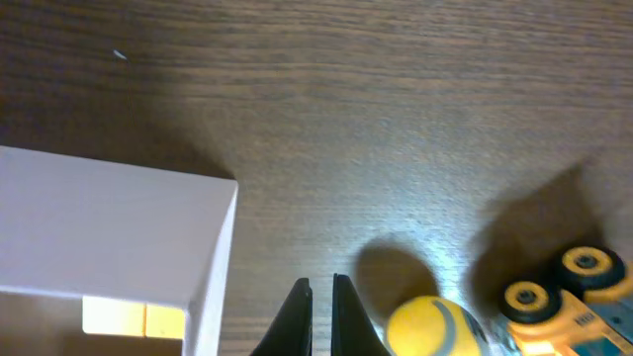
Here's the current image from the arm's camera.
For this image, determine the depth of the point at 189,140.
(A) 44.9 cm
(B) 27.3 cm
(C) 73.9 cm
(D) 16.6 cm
D
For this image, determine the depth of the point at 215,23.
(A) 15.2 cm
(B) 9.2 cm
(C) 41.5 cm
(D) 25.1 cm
A
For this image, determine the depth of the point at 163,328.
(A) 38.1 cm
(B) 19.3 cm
B
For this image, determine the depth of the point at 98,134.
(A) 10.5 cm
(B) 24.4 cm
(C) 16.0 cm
C
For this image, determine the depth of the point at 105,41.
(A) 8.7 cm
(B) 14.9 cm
B
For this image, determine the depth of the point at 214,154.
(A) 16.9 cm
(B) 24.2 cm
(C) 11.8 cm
A
